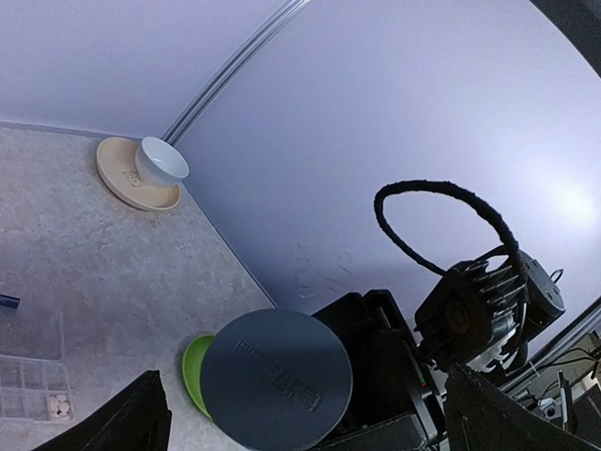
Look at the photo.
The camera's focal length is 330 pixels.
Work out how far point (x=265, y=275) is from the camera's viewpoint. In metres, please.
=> Depth: 0.799 metres.
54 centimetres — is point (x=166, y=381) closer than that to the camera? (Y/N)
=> Y
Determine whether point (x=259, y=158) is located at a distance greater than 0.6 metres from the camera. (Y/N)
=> Y
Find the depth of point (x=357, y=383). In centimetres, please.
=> Close to 17.7 centimetres.
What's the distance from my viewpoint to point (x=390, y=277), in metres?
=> Looks like 0.701 metres.
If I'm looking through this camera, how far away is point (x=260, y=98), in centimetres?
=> Close to 76.3 centimetres.
